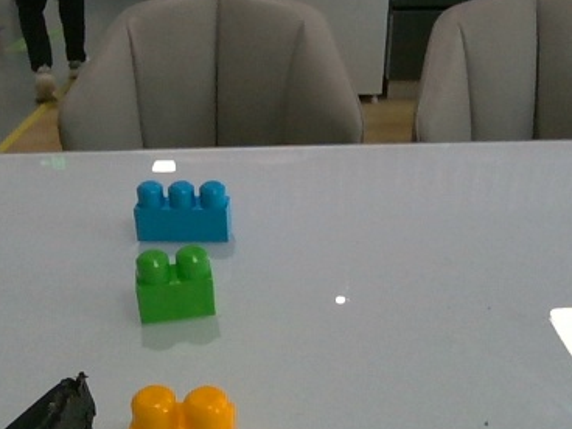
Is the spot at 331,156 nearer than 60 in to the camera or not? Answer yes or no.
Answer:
yes
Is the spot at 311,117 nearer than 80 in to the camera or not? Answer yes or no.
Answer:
yes
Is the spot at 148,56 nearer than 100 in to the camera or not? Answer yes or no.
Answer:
yes
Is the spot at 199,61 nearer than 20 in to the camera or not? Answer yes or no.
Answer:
no
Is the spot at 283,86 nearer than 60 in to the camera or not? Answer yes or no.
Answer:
yes
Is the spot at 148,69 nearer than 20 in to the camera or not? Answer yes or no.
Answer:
no
